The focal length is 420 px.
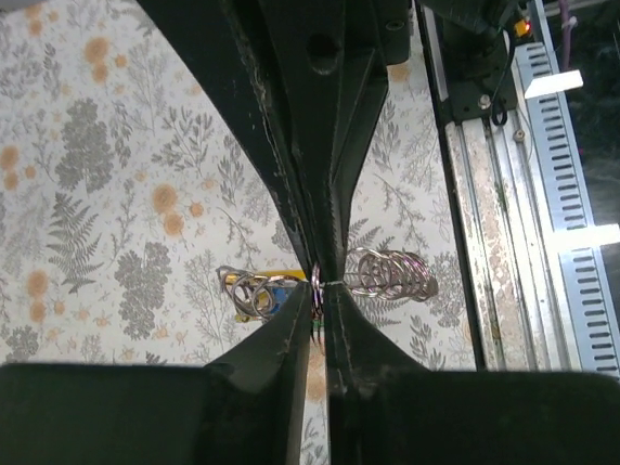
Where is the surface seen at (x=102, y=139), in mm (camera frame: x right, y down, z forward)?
(-306, -137, 630)

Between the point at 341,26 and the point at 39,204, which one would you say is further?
the point at 39,204

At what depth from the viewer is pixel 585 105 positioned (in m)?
0.441

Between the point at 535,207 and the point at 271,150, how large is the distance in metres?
0.410

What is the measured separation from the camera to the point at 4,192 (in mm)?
673

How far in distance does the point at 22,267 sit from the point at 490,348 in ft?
2.156

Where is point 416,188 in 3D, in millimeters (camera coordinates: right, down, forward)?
(123, -51, 483)

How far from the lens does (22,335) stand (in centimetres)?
61.9

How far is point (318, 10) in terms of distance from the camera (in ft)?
0.297

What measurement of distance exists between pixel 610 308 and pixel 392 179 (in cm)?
26.1

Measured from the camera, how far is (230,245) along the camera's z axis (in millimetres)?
541

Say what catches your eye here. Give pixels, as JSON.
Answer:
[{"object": "keyring", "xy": [394, 274]}]

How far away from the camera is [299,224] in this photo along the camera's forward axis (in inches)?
5.26

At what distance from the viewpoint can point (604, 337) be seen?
403 mm

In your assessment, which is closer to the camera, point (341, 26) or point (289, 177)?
point (341, 26)

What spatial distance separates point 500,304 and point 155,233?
44.0 centimetres

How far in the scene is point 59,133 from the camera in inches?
25.89

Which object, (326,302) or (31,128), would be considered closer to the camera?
(326,302)
